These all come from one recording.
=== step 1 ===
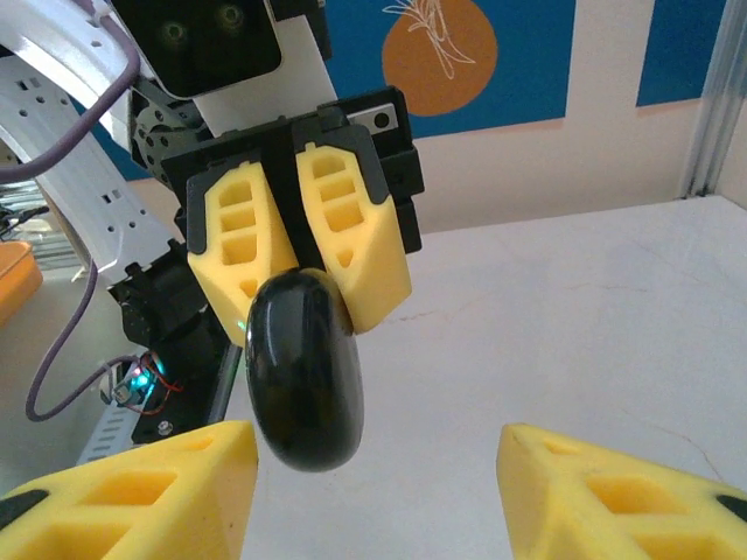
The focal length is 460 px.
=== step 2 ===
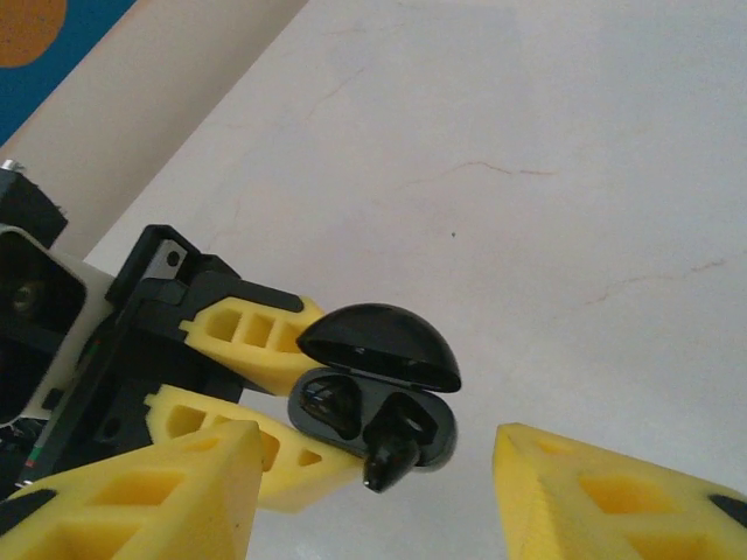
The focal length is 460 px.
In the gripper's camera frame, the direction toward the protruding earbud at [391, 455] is down.
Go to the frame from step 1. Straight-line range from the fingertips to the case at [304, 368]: 2 centimetres.
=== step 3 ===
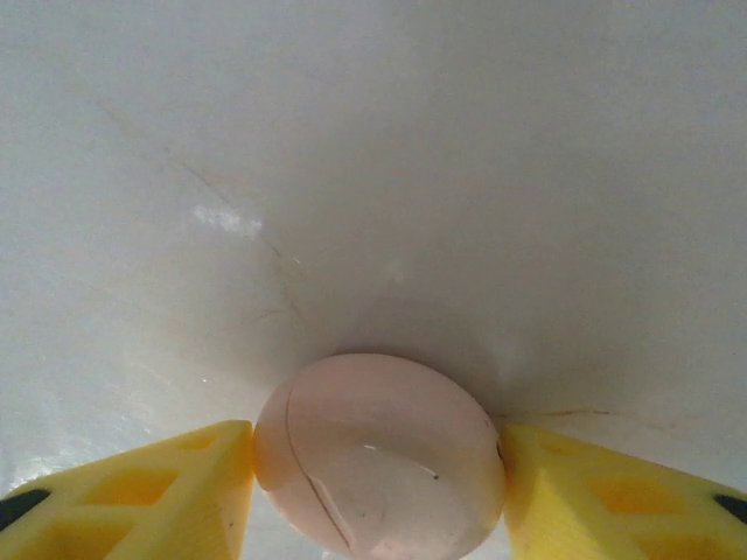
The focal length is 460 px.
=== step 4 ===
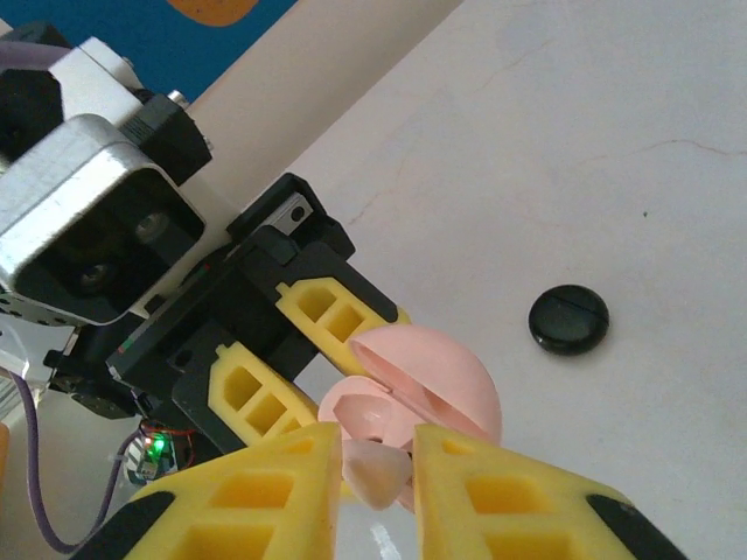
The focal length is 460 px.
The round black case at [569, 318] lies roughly 24 centimetres from the fingertips.
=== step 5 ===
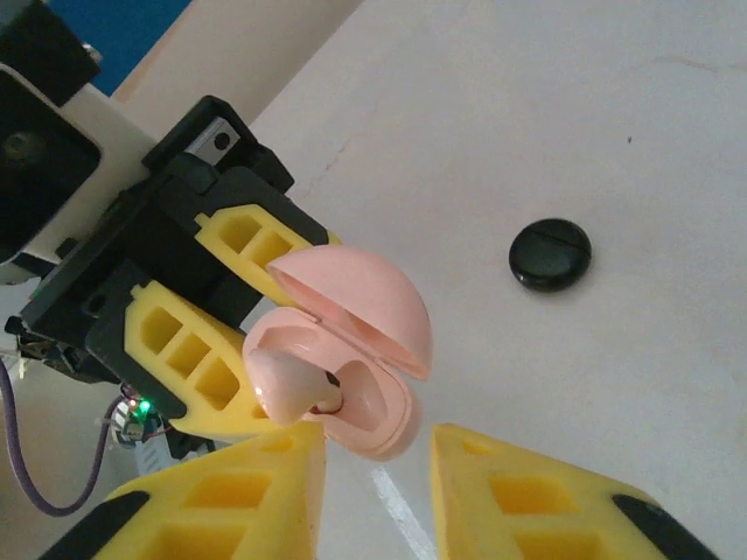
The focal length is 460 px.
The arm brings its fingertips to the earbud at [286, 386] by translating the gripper 2 centimetres to the left, 1 centimetre up and 0 centimetres forward.
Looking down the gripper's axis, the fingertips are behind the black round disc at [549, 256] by 19 centimetres.
